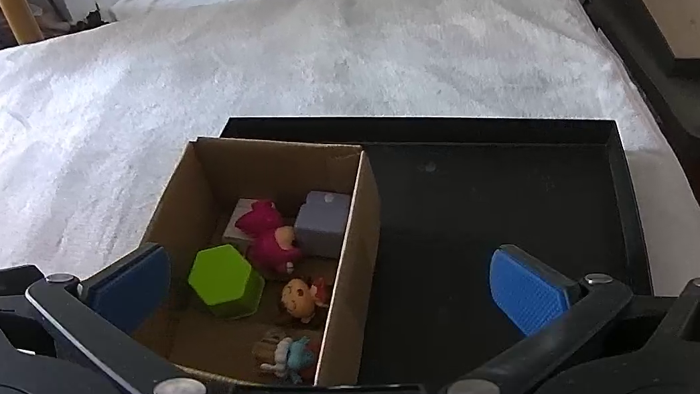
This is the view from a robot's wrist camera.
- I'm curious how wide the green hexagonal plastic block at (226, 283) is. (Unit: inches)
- approximately 3 inches
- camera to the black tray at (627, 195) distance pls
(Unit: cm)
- approximately 39 centimeters
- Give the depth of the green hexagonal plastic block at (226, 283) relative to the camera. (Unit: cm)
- approximately 36 centimeters
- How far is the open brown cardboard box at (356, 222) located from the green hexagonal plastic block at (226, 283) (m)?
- approximately 0.11 meters
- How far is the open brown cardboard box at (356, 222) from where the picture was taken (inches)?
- approximately 14 inches
